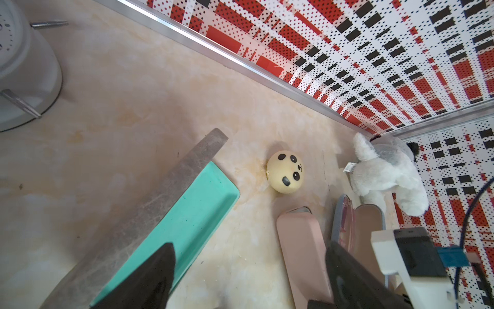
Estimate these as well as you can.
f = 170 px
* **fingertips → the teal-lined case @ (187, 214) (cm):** 13.7
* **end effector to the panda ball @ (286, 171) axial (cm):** 16.6
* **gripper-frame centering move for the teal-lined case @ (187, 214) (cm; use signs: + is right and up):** [-7.5, -6.8]
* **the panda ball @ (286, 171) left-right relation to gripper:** right
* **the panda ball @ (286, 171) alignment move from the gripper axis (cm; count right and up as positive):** [5.8, -5.9]
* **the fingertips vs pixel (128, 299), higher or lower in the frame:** higher
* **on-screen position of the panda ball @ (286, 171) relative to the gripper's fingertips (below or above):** above
